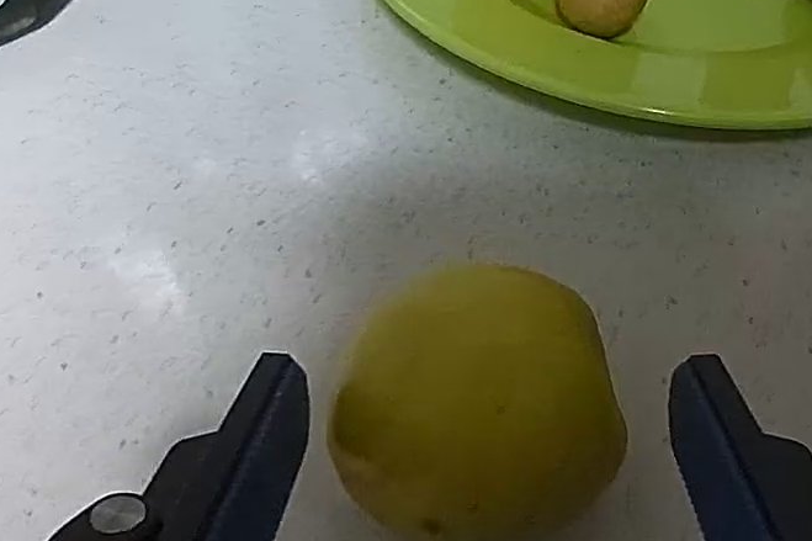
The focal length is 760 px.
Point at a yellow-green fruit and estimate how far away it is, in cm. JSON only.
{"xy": [479, 404], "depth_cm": 10.5}
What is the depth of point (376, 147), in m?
0.20
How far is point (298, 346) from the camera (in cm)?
16.0
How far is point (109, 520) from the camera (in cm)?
7.0
